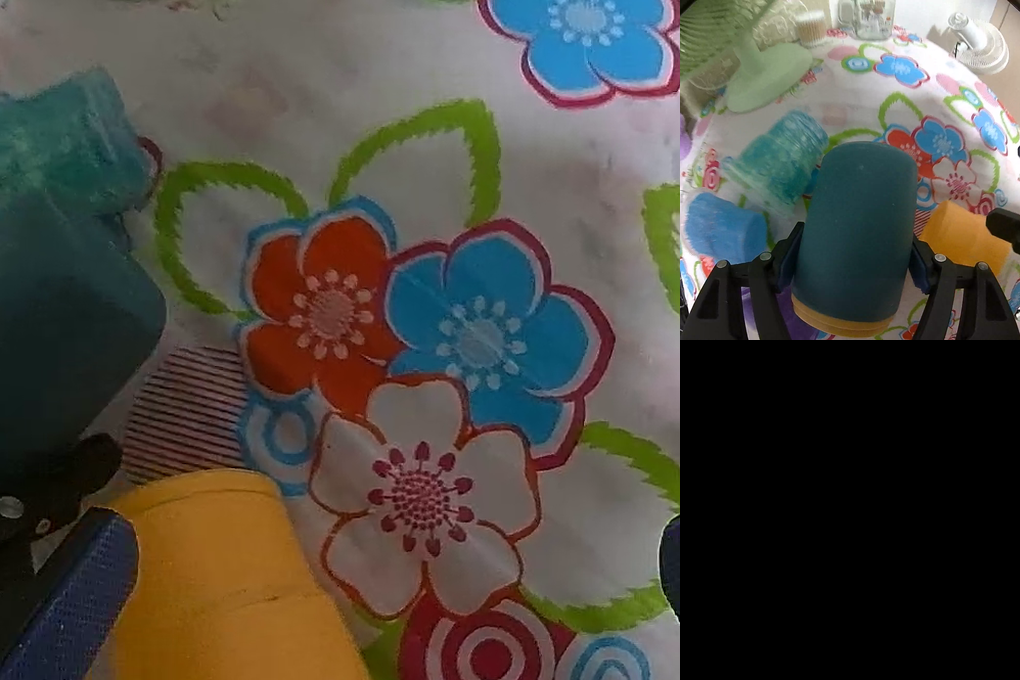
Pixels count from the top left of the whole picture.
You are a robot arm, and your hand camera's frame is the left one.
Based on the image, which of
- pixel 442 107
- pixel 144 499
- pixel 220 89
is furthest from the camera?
pixel 220 89

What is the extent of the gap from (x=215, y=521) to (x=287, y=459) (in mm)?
50

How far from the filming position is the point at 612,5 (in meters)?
0.22

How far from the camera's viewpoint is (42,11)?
1.005ft

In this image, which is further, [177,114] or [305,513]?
[177,114]

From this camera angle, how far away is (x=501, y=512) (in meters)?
0.17

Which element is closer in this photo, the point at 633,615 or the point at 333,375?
the point at 633,615

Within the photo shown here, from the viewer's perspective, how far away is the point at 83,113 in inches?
7.63

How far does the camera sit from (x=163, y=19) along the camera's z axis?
273 mm

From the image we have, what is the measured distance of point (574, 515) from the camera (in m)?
0.17

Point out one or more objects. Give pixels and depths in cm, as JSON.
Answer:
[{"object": "flowered tablecloth", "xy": [608, 250], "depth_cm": 18.9}, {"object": "yellow cup", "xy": [241, 619], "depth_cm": 13.1}]

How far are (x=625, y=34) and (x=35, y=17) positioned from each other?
0.32 meters

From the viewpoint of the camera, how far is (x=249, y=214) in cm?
22.4

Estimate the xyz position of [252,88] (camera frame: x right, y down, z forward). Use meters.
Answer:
(-0.037, -0.103, 0.243)

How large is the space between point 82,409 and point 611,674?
0.551 ft

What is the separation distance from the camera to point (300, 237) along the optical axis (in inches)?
8.53

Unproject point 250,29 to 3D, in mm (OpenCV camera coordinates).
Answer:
(-42, -138, 255)

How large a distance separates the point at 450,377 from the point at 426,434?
0.062 ft
